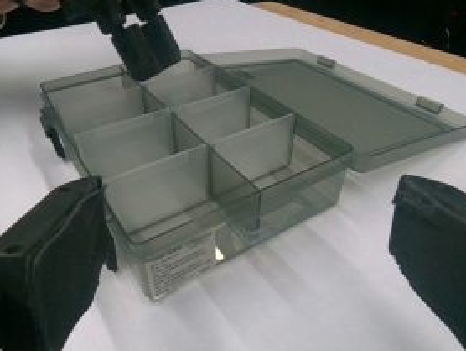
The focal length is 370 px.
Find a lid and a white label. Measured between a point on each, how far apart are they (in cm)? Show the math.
Lid: pixel (394, 125), depth: about 28.7 cm
White label: pixel (188, 261), depth: about 17.0 cm
Offset in the image plane: about 17.4 cm
Depth offset = 28.7 - 17.0 = 11.7 cm
Total distance = sqrt(offset in the image plane^2 + depth offset^2) = sqrt(17.4^2 + 11.7^2) = 21.0 cm
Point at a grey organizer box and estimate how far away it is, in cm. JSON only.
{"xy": [222, 145], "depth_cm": 20.9}
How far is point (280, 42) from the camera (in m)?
0.451
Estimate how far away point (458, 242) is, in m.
0.073
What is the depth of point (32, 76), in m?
0.396
